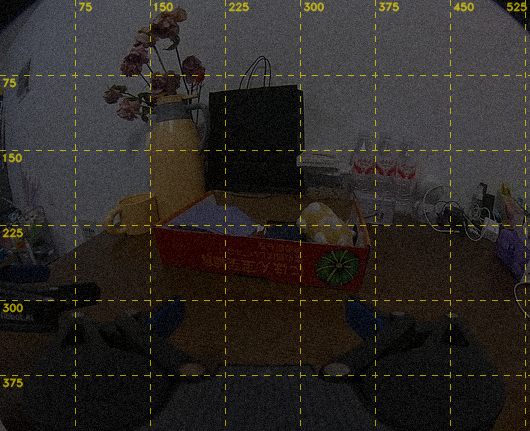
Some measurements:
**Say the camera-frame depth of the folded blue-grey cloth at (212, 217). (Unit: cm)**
approx. 39.5 centimetres

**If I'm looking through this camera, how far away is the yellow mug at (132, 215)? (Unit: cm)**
approx. 50.0 centimetres

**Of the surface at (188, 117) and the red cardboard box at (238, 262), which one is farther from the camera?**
the surface at (188, 117)

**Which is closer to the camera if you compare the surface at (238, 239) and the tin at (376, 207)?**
the surface at (238, 239)

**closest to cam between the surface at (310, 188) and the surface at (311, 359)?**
the surface at (311, 359)

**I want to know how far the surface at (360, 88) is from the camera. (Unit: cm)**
approx. 55.2 centimetres

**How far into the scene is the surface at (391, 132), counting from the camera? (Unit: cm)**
approx. 57.6 centimetres

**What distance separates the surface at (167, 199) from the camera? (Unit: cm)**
approx. 55.0 centimetres

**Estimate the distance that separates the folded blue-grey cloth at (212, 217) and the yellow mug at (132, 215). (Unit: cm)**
approx. 23.9 centimetres

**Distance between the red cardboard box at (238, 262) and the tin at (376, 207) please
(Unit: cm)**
approx. 37.6 centimetres

